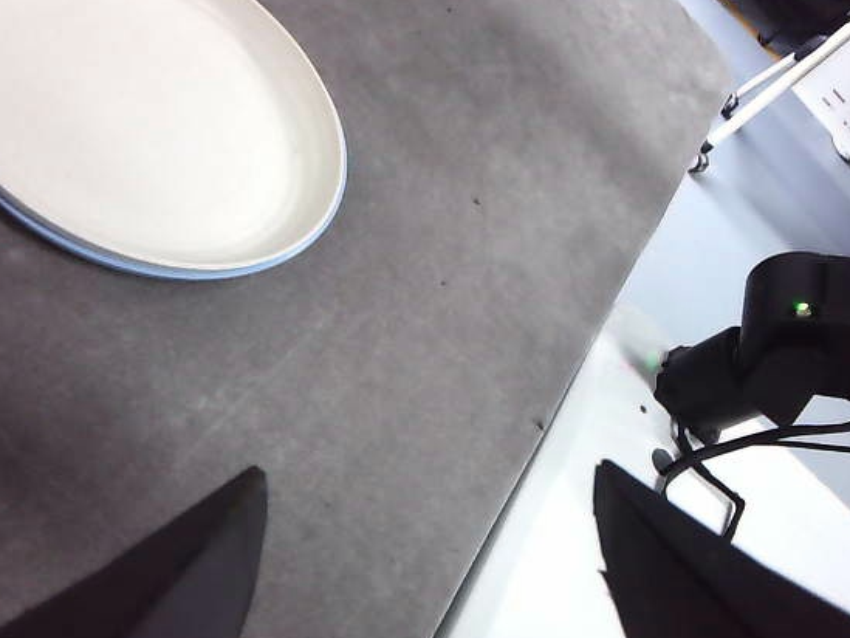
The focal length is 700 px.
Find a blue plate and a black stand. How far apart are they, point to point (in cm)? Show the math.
Blue plate: at (333, 209), depth ≈ 38.6 cm
Black stand: at (793, 353), depth ≈ 38.8 cm
Difference across the image ≈ 26.5 cm
Depth difference = 38.8 − 38.6 = 0.2 cm
Total distance = √(difference across the image² + depth difference²) = √(26.5² + 0.2²) = 26.5 cm
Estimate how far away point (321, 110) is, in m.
0.42
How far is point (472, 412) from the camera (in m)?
0.41
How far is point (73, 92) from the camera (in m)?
0.35
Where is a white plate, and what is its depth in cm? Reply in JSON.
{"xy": [121, 106], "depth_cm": 36.1}
